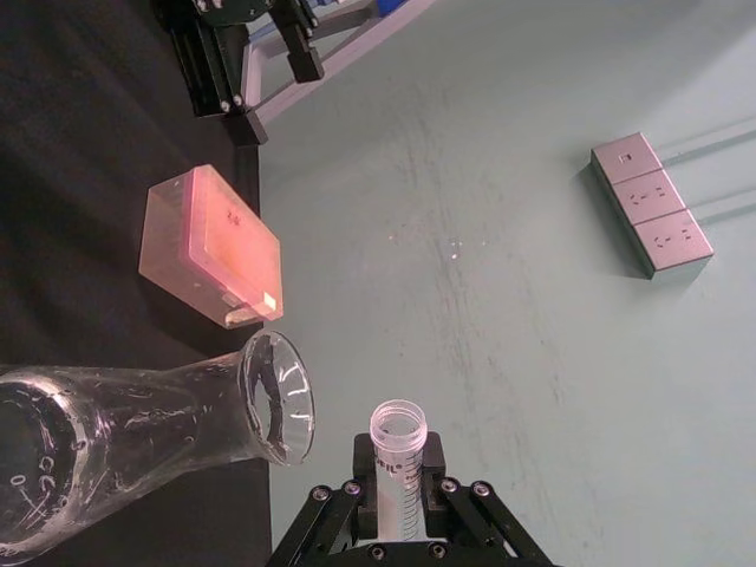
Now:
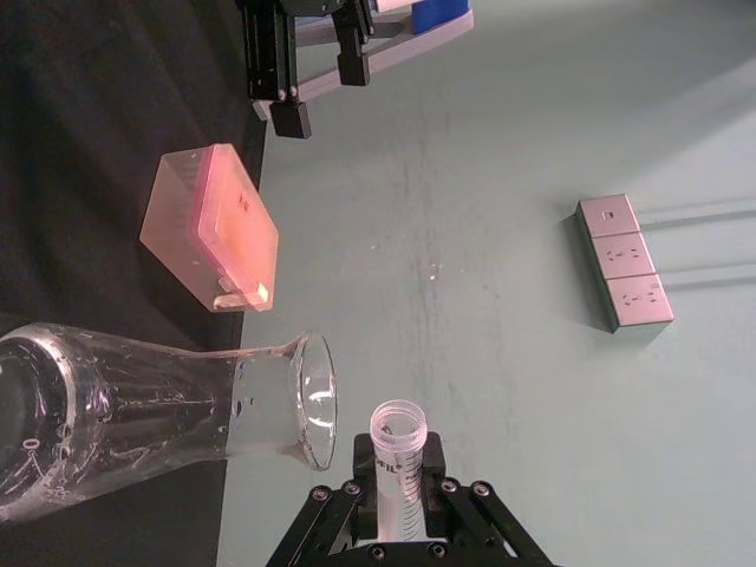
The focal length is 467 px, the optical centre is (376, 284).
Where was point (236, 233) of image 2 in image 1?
[230, 249]
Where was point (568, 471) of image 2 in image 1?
[626, 429]
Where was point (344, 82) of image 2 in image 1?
[299, 80]
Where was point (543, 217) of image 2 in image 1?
[558, 174]
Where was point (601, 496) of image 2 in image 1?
[665, 449]
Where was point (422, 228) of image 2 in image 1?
[436, 209]
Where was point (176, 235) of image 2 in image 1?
[171, 262]
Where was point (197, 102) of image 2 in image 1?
[178, 130]
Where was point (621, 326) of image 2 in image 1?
[658, 270]
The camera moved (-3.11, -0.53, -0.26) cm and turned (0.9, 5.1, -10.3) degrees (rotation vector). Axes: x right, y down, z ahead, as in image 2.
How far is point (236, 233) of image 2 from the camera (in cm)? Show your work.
Same point in image 1: (230, 249)
Lens distortion: small
Without the rotation = (230, 249) rotated by (-0.9, -5.1, 10.3) degrees = (192, 225)
Shift in x = 192 - 236 = -44 px
Pixels from centre = 192 - 376 = -184 px
Depth = (focal length * move right - pixels from centre * move ahead) / shift = (467 * (-3.11) - (-184) * (-0.26)) / (-44) = (-1452.37 - 47.84) / (-44) = -1500.21 / (-44) = 34.1 cm
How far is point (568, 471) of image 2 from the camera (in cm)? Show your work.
Same point in image 1: (626, 429)
Lens distortion: small
Without the rotation = (626, 429) rotated by (-0.9, -5.1, 10.3) degrees = (547, 469)
Shift in x = 547 - 568 = -21 px
Pixels from centre = 547 - 376 = 171 px
Depth = (focal length * move right - pixels from centre * move ahead) / shift = (467 * (-3.11) - 171 * (-0.26)) / (-21) = (-1452.37 - (-44.46)) / (-21) = -1407.91 / (-21) = 67.0 cm
